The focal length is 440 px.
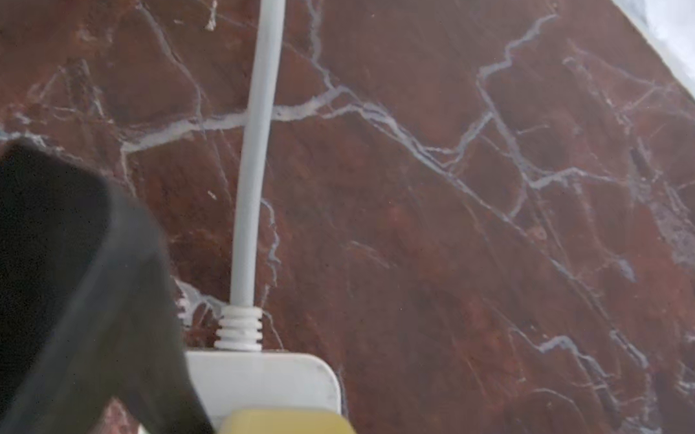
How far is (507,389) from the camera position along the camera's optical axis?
0.160 m

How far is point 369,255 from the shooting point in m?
0.155

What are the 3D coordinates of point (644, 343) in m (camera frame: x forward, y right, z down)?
(0.185, 0.111, 0.046)

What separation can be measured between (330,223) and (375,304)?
0.099ft

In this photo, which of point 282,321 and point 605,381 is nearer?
point 282,321

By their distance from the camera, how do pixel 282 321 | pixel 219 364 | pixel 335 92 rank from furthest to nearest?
1. pixel 335 92
2. pixel 282 321
3. pixel 219 364

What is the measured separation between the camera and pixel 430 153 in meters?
0.174

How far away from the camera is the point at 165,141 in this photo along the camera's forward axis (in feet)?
0.460

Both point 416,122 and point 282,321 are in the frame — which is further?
point 416,122

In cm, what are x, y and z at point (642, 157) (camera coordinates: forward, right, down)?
(20.8, 12.1, -2.2)

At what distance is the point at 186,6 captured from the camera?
0.509 ft

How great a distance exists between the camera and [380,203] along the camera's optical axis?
161 millimetres

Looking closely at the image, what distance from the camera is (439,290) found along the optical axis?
0.527 ft

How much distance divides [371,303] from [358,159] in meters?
0.049

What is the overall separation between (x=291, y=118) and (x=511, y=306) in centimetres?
10.2

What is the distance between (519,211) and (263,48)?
11.3 centimetres

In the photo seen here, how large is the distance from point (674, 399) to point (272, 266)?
160 mm

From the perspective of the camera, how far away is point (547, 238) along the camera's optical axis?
0.596ft

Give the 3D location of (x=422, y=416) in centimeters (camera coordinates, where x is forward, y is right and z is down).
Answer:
(14.7, 2.4, 6.2)

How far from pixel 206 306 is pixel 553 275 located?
0.130 m

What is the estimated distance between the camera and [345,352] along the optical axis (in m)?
0.143

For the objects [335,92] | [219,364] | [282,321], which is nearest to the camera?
[219,364]

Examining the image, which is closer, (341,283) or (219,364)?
(219,364)
